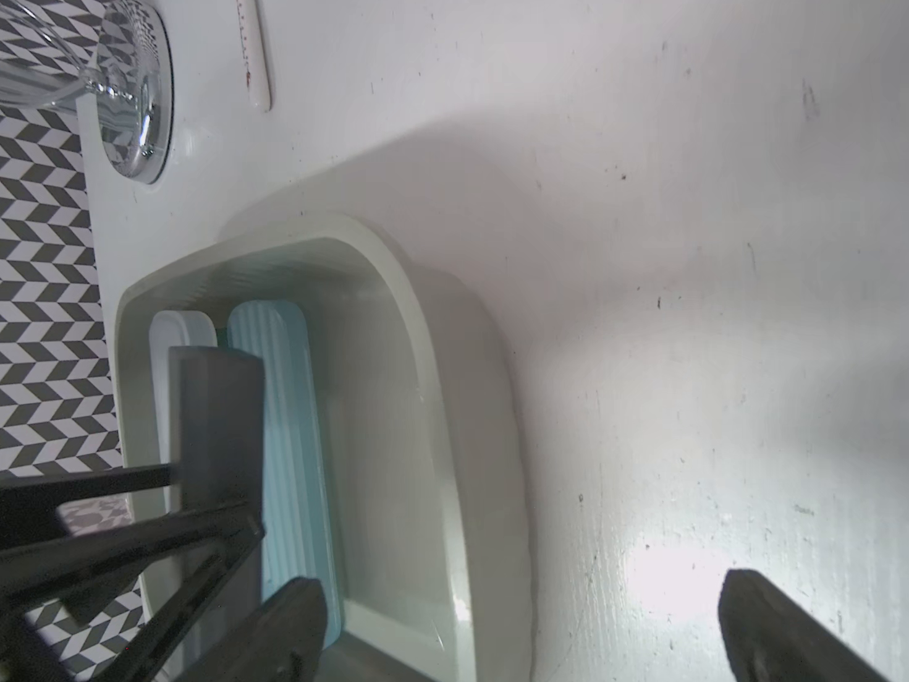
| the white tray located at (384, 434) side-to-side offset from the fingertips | Left 58mm. |
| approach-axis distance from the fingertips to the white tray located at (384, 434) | 113mm. |
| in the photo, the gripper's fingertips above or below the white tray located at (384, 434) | Below. |
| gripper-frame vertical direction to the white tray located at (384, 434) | Down. |
